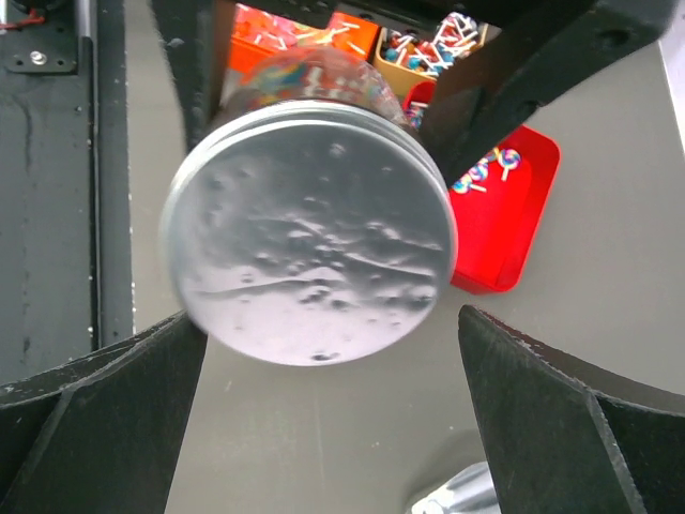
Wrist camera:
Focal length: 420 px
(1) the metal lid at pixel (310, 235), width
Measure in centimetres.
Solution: 7.9 cm.
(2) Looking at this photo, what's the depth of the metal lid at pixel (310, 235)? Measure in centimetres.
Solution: 11.6 cm.
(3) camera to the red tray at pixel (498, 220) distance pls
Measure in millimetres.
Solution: 499 mm.
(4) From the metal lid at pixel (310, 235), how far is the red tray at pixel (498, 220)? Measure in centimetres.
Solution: 43.2 cm.
